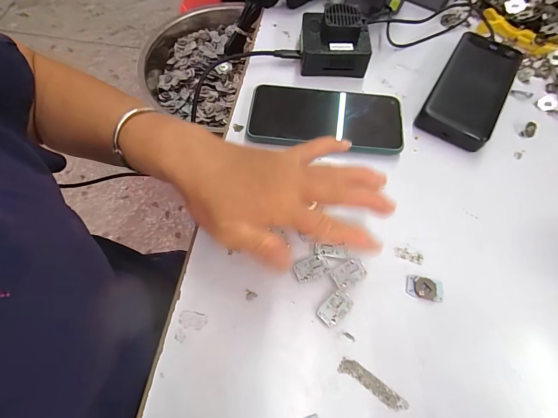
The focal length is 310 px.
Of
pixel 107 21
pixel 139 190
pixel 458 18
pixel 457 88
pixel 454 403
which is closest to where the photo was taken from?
pixel 454 403

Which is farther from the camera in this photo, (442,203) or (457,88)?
(457,88)

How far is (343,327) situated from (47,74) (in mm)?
330

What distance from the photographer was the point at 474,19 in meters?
0.419

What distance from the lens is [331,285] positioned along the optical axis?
0.262 m

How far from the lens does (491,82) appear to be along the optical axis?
13.52 inches

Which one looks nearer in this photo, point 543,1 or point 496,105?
point 496,105

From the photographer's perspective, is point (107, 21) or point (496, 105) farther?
point (107, 21)

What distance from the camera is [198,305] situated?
0.256m

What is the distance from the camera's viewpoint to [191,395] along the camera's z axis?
0.740 feet

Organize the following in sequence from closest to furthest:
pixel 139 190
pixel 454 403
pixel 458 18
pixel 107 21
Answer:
1. pixel 454 403
2. pixel 458 18
3. pixel 139 190
4. pixel 107 21

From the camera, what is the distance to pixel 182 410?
0.222m

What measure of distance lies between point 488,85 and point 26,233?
17.08 inches

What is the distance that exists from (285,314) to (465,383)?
146 millimetres

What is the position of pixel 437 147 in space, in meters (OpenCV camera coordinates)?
(0.170, -0.066, 0.332)

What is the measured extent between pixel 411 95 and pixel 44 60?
0.373 meters

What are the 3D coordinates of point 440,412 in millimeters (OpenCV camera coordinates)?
(119, 150, 228)

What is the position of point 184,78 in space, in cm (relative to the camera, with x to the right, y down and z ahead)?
(-20.6, -28.3, 67.3)

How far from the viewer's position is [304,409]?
22.6 centimetres

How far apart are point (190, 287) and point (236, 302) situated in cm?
4.2

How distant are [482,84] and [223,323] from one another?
0.366 m

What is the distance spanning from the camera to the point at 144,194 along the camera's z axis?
3.797 feet

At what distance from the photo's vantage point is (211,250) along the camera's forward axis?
27.4 centimetres
